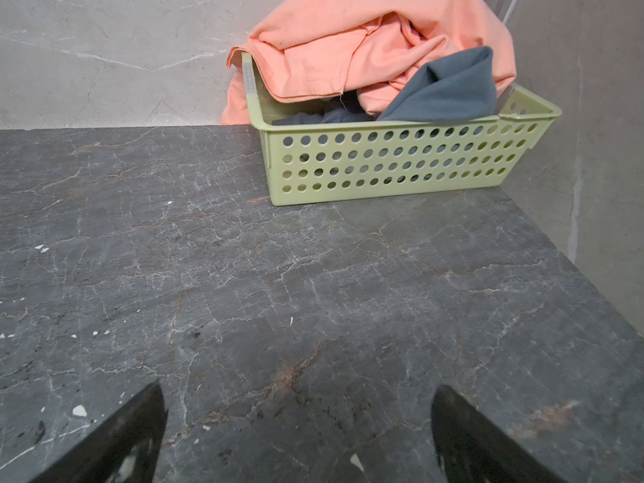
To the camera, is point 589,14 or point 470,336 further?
point 589,14

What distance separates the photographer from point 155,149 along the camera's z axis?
1.065 feet

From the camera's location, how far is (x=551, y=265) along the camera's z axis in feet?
0.863

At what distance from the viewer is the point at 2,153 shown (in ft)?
0.959

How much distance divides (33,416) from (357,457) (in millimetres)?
187

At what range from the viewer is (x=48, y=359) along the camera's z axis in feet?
0.531

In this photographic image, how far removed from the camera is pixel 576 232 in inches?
12.66

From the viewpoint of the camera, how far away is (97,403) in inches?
5.92

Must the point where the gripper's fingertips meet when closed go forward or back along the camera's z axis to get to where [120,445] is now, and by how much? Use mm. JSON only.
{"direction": "back", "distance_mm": 28}

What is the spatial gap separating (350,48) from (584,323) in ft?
1.021

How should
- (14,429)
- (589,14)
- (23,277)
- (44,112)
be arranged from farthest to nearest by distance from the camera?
(44,112)
(589,14)
(23,277)
(14,429)

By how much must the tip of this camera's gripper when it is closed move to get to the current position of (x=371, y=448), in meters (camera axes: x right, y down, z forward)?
(0.036, 0.059, 0.062)

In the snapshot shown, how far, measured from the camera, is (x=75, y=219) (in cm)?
24.0

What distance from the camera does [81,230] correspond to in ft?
0.762

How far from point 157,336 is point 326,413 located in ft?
0.407

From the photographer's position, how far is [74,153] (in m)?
0.304

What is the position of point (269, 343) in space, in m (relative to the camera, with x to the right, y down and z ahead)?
(-0.038, 0.067, 0.187)

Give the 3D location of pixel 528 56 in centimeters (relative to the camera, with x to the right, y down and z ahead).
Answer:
(25.1, -21.3, 35.8)

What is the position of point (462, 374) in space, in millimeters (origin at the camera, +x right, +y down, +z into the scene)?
(92, 83, 189)

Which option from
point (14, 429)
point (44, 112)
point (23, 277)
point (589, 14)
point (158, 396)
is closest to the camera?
point (158, 396)

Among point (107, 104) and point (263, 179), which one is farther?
point (107, 104)

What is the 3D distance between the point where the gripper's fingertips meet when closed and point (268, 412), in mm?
84

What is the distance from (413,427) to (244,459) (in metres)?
0.098

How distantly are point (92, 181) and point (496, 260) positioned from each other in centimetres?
41.7

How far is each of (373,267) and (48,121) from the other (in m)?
0.487

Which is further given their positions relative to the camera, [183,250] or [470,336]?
[183,250]

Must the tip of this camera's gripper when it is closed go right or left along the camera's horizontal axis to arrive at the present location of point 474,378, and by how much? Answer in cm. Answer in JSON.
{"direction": "right", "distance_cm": 10.9}
